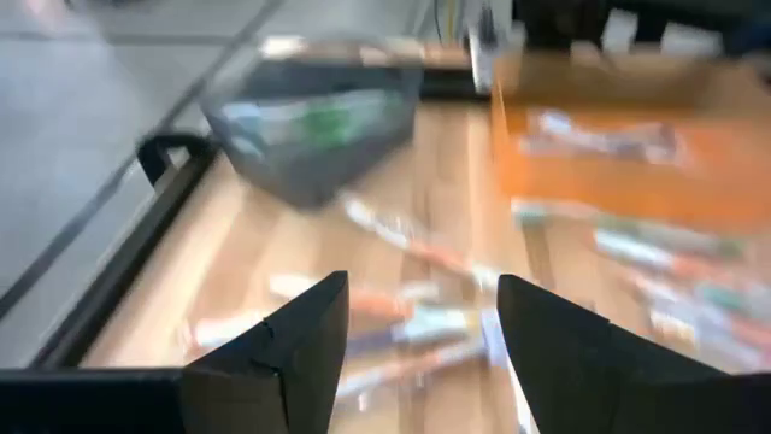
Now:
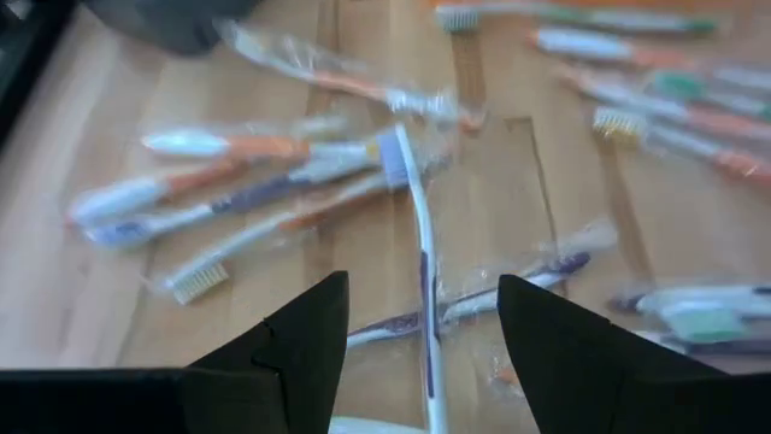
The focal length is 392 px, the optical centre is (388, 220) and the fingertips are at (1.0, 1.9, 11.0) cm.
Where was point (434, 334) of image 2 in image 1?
out of view
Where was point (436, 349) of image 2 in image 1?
out of view
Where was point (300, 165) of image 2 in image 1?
[401, 324]
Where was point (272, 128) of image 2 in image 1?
[371, 286]
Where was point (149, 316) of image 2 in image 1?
out of view
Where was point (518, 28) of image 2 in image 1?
[578, 229]
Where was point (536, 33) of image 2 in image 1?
[593, 235]
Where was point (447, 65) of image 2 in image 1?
[520, 251]
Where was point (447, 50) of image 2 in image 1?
[520, 238]
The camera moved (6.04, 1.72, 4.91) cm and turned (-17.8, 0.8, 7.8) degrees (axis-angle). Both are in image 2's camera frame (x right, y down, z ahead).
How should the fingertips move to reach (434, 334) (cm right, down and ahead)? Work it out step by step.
Same point in image 1: out of view, so can't triangulate
Estimated depth ≈ 16.3 cm
Right of the camera = (x − centre x) × depth / focal length = (434 − 388) × 16.3 / 392 = 1.9 cm
Down from the camera = (y − centre y) × depth / focal length = (334 − 220) × 16.3 / 392 = 4.7 cm
Offset = (right, down, depth) − fingertips = (1.9, 4.7, 16.3) − (1.0, 1.9, 11.0) = (0.9, 2.8, 5.3) cm
Is that point where the fingertips would close? no
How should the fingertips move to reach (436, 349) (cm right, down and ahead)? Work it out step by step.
Same point in image 1: out of view, so can't triangulate
Estimated depth ≈ 16.0 cm
Right of the camera = (x − centre x) × depth / focal length = (436 − 388) × 16.0 / 392 = 2.0 cm
Down from the camera = (y − centre y) × depth / focal length = (349 − 220) × 16.0 / 392 = 5.3 cm
Offset = (right, down, depth) − fingertips = (2.0, 5.3, 16.0) − (1.0, 1.9, 11.0) = (1.0, 3.4, 5.0) cm
Is that point where the fingertips would close? no
